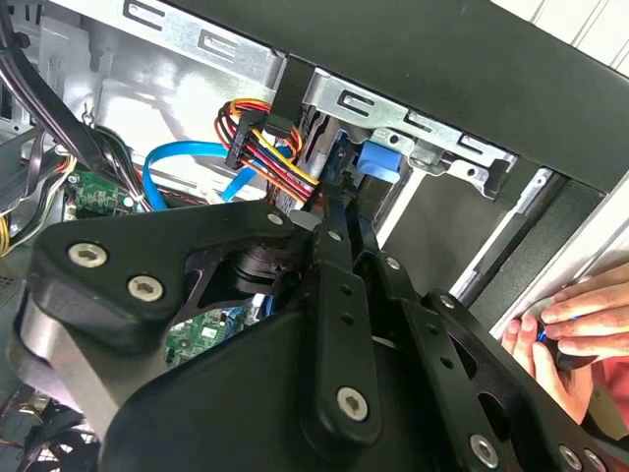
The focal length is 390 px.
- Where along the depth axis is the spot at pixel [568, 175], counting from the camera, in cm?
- 14.4 cm
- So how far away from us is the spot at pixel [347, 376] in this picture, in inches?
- 2.6 in
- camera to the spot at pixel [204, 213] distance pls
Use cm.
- 9.7 cm
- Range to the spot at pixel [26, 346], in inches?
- 2.8 in
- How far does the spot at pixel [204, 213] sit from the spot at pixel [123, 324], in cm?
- 3.9 cm
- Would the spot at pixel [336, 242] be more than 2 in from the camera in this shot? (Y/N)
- Y
